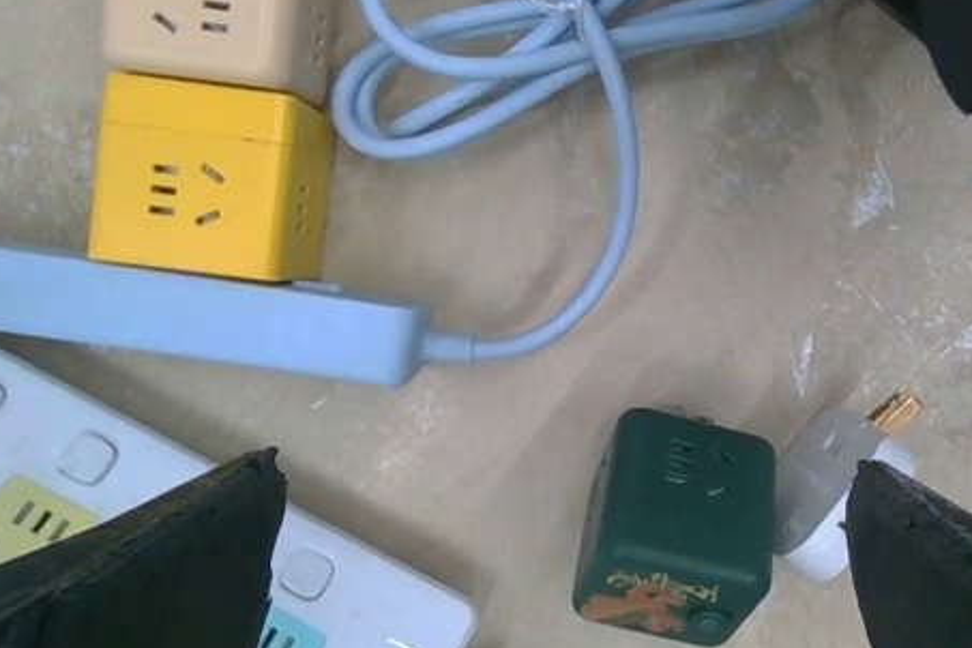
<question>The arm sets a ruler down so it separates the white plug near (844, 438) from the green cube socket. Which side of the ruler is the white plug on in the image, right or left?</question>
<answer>right</answer>
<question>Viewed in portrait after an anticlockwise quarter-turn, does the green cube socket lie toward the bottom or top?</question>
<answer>top</answer>
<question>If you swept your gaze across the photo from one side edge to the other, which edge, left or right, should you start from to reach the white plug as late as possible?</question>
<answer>left</answer>
